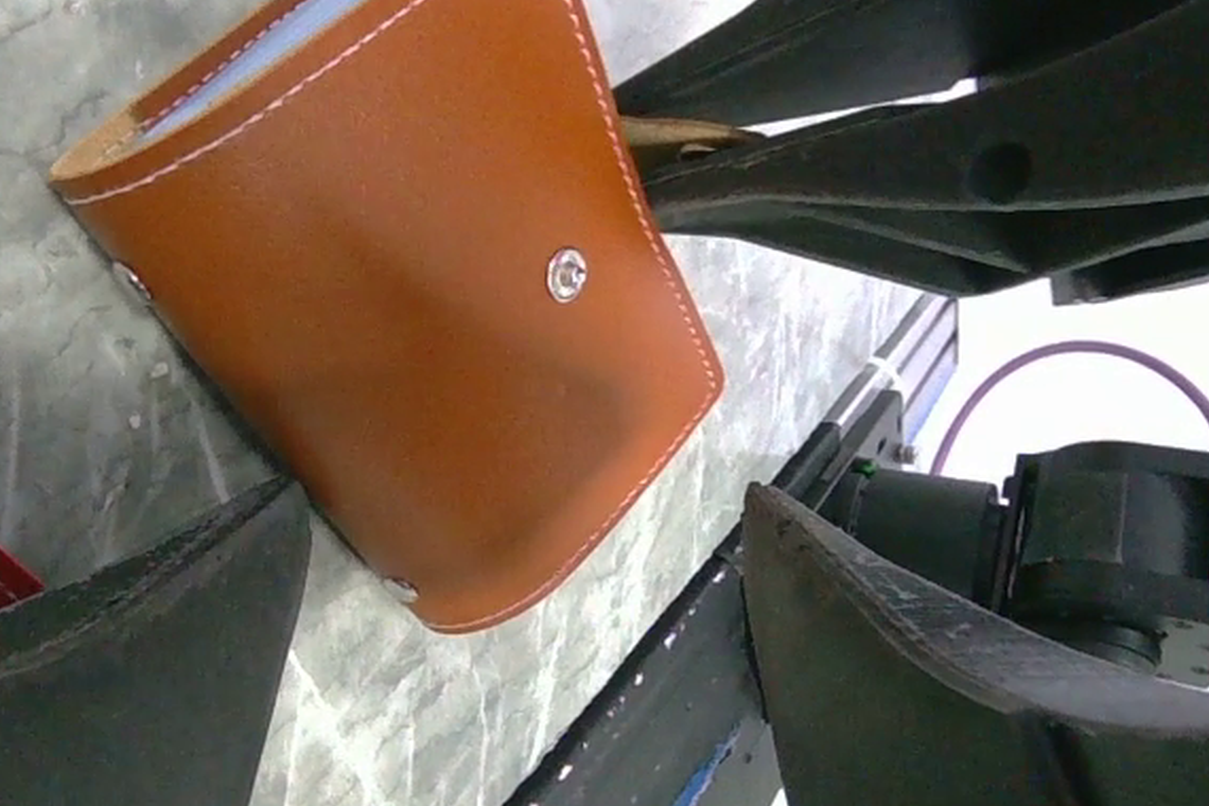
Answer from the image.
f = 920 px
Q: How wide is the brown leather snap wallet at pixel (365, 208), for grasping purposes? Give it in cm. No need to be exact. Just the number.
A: 7
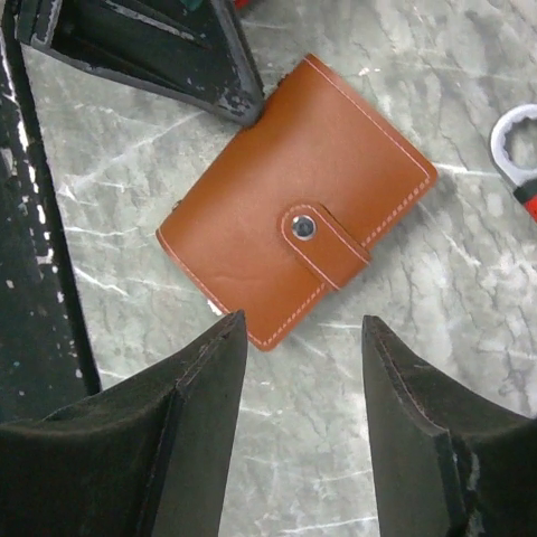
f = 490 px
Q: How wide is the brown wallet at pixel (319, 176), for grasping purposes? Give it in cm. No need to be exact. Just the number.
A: 10
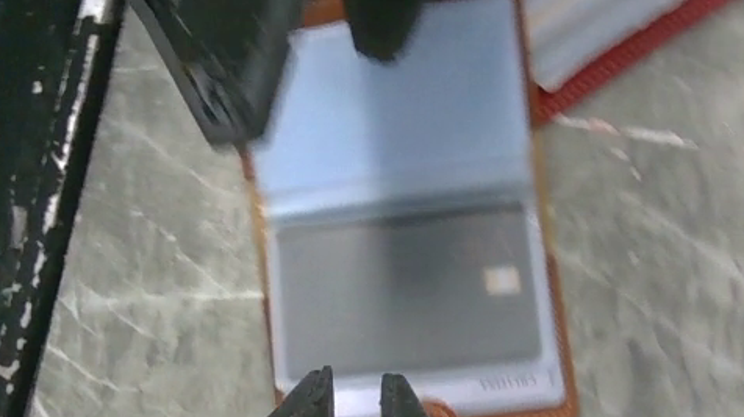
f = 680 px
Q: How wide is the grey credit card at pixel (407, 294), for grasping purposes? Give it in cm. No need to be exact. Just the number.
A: 5
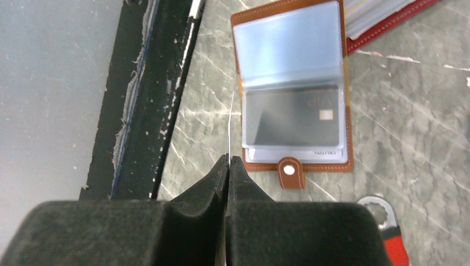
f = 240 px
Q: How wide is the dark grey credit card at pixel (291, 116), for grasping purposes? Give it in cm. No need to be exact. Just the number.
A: 5
